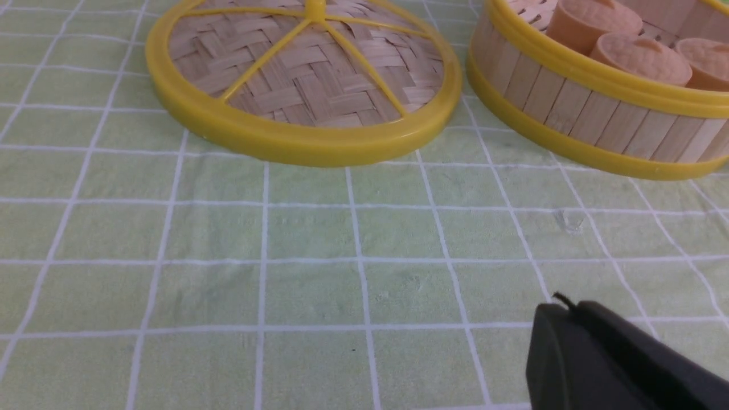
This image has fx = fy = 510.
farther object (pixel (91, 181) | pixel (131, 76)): pixel (131, 76)
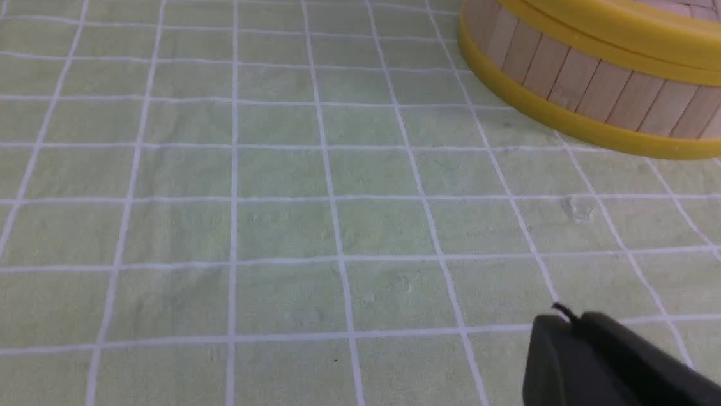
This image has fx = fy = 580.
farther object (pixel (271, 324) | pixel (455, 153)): pixel (455, 153)
